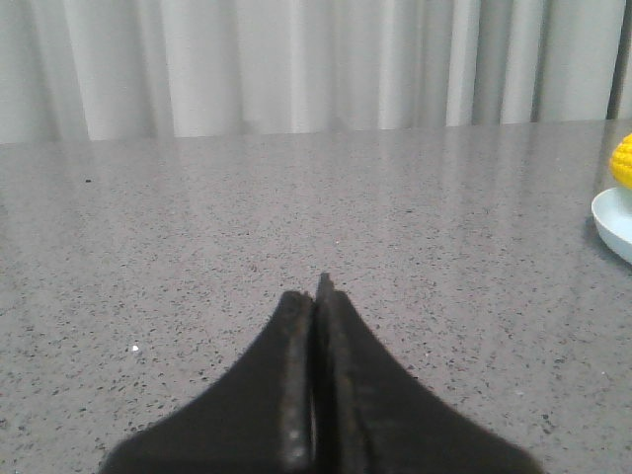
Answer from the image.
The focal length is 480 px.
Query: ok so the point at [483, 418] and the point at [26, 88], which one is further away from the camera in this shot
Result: Probably the point at [26, 88].
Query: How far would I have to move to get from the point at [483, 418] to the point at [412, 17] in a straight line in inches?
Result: ~23.9 inches
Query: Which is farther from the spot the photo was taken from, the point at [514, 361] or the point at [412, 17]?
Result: The point at [412, 17] is farther.
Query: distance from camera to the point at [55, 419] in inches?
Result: The depth is 8.5 inches.
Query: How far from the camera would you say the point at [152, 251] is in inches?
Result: 14.5 inches from the camera.
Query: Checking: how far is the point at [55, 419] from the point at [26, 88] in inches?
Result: Straight line: 25.5 inches.
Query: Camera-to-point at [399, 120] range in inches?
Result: Roughly 29.1 inches.
